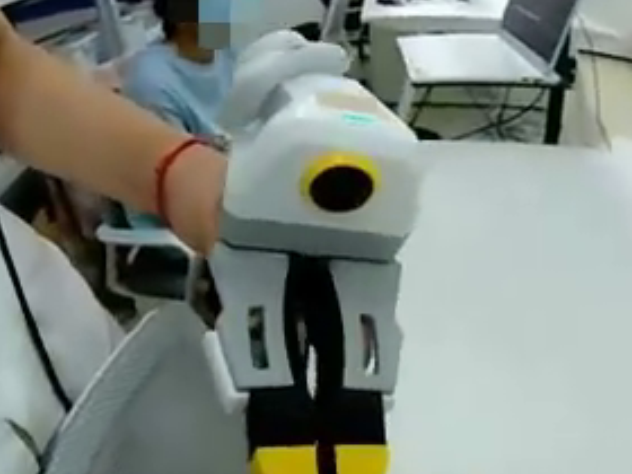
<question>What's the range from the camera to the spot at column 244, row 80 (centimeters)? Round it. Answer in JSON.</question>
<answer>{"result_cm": 17}</answer>
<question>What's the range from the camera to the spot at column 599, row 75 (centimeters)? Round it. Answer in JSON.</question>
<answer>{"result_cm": 350}</answer>
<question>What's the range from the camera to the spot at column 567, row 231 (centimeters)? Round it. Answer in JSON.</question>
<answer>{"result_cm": 54}</answer>
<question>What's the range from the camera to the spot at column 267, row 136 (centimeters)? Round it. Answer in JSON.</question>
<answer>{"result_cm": 16}</answer>
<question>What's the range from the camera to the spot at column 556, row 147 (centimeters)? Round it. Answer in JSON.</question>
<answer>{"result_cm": 74}</answer>
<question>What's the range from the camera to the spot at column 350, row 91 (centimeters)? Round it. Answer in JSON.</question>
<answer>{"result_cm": 18}</answer>
